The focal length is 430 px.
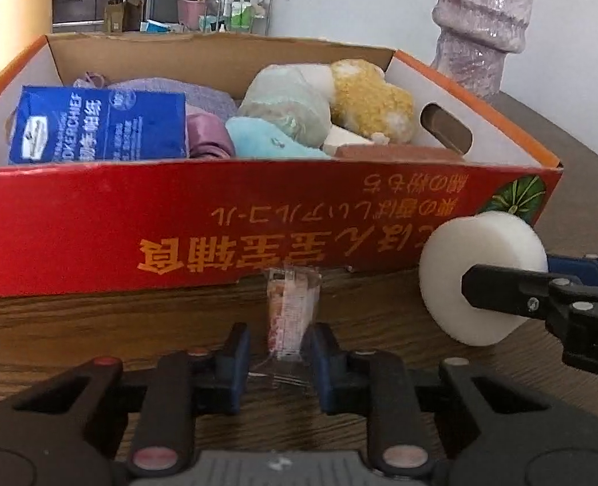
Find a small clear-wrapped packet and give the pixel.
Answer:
(290,313)

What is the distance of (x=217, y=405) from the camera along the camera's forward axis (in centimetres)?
9.5

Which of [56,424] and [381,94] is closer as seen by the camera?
[56,424]

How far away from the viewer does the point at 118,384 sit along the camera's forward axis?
0.087 m

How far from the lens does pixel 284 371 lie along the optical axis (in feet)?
0.506

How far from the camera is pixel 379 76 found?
0.331 metres

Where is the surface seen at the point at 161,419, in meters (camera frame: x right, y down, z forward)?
(-0.025, 0.032, 0.070)

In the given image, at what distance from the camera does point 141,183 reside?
5.61 inches

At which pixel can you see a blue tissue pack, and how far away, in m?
(95, 126), 0.150 m

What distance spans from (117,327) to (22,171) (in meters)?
0.075

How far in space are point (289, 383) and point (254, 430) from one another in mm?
22

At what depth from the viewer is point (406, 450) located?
6.3cm

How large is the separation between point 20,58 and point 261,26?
182.2 centimetres

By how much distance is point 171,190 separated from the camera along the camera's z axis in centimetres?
14.8

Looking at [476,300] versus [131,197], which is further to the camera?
[476,300]

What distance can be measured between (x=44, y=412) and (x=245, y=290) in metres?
0.126

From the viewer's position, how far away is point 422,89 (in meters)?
0.339

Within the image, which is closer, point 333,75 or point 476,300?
point 476,300

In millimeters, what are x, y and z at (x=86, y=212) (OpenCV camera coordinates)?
(-78, -11, 143)
